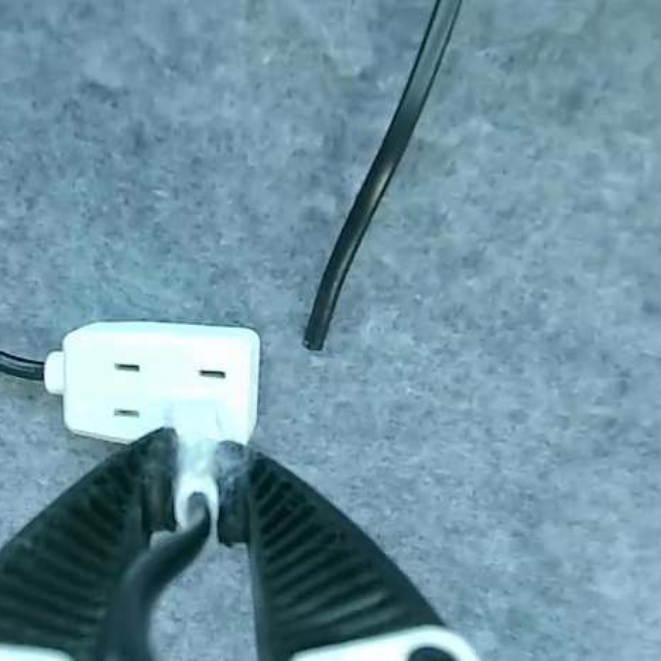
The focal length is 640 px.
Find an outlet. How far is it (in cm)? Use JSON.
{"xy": [158, 374], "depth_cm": 16.0}
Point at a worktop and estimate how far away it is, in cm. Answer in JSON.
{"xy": [510, 170], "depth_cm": 15.1}
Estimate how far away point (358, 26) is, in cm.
15.0
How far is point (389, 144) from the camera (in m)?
0.151
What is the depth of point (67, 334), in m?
0.177
